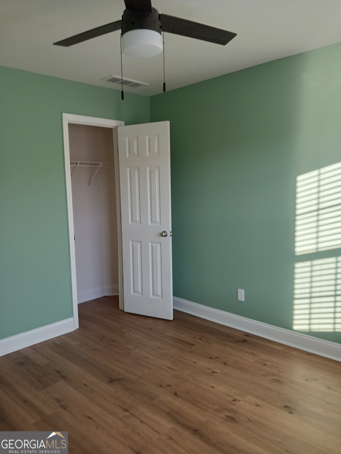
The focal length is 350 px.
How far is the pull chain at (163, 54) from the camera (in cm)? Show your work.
Endpoints: (163, 32), (164, 92)
Actual size ≈ 29.2 cm
Size in pixels = √((164 - 163)² + (92 - 32)²) = 60 px
Depth = focal length · actual size / size in pixels = 350 · 29.2 / 60 = 170.3 cm
